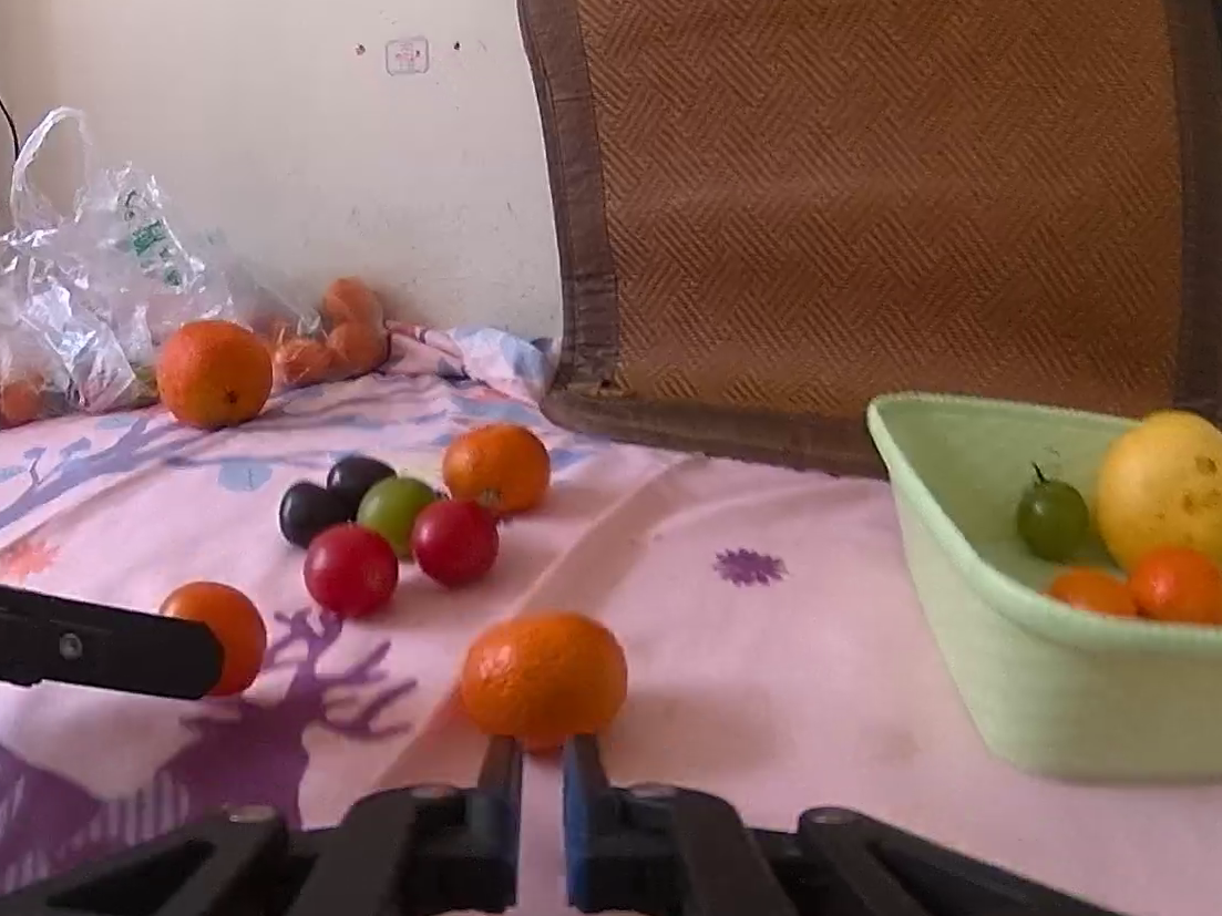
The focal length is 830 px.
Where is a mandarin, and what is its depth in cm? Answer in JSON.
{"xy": [544, 680], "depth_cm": 17.5}
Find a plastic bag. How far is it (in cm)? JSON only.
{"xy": [53, 309], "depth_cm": 50.0}
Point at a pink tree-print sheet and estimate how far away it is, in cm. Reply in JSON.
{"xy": [780, 625], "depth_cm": 24.4}
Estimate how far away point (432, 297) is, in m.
0.55
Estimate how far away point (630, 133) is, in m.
0.43
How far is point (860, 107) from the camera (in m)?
0.36
